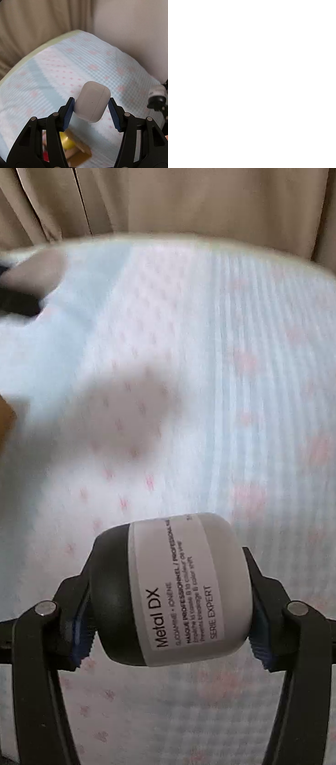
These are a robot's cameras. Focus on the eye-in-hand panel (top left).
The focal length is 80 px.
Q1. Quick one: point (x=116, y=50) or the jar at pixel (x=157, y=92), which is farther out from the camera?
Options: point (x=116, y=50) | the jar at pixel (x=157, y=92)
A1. point (x=116, y=50)

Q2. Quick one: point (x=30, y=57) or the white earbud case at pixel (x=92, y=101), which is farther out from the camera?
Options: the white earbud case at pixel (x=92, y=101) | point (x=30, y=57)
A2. point (x=30, y=57)

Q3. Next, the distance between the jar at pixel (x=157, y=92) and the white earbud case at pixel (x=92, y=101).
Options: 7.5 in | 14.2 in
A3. 7.5 in

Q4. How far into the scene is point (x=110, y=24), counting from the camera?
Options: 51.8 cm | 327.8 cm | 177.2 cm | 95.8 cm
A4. 51.8 cm

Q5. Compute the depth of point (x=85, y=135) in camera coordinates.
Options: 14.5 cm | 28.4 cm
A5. 28.4 cm

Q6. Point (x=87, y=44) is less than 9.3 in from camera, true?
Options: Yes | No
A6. No

